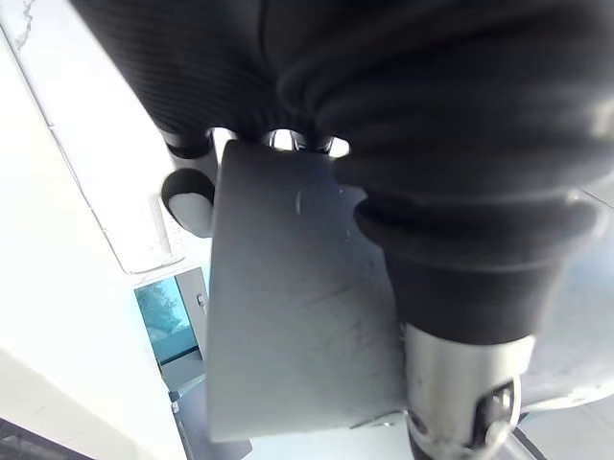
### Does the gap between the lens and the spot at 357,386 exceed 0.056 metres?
yes

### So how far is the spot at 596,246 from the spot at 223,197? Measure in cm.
Approximately 10.8 centimetres.

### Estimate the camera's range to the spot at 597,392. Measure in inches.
Close to 3.7 inches.

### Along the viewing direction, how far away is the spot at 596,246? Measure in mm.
Roughly 83 millimetres.

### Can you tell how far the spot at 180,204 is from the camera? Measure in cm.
Approximately 10.6 centimetres.

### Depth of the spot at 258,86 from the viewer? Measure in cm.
That's 7.1 centimetres.

